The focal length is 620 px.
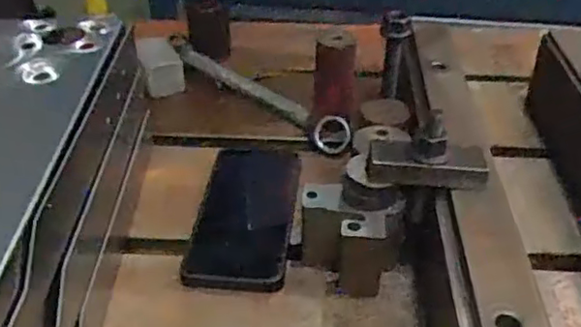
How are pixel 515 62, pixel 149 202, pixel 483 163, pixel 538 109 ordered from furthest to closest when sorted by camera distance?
pixel 515 62 > pixel 538 109 > pixel 149 202 > pixel 483 163

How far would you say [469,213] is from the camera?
416 millimetres

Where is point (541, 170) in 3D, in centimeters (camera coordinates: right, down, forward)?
(23.2, 0.7, 57.2)

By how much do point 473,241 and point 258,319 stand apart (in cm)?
16.0

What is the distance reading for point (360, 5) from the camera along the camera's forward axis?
1.184 metres

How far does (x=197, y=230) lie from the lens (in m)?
0.505

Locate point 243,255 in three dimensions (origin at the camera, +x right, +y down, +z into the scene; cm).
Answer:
(-3.7, 7.2, 48.6)

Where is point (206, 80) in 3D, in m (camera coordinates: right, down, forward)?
(-0.097, -0.096, 0.717)

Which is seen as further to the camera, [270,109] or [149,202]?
[270,109]

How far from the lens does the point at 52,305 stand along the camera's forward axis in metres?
0.349

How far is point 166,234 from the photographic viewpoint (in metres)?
0.506

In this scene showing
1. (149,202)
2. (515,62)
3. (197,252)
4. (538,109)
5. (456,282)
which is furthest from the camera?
(515,62)

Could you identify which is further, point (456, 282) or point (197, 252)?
point (197, 252)

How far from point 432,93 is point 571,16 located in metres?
0.751

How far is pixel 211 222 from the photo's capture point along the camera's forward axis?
51.2cm

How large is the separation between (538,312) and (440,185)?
0.114 meters

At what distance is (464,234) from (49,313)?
255 mm

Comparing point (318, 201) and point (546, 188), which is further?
point (546, 188)

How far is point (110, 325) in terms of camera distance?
0.439 metres

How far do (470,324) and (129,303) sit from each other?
24.2cm

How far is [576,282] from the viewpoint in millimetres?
467

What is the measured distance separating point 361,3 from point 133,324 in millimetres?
885

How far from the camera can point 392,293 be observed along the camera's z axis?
0.460m
